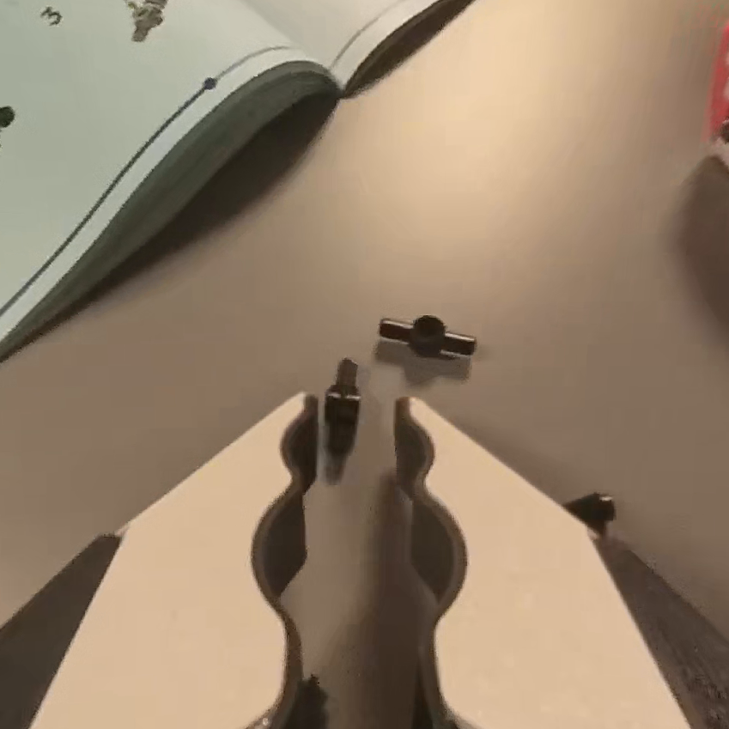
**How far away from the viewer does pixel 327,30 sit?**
approx. 212 mm

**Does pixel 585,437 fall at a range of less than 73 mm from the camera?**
no

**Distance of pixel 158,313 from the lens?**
approx. 175 mm

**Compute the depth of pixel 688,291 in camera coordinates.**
approx. 183 mm

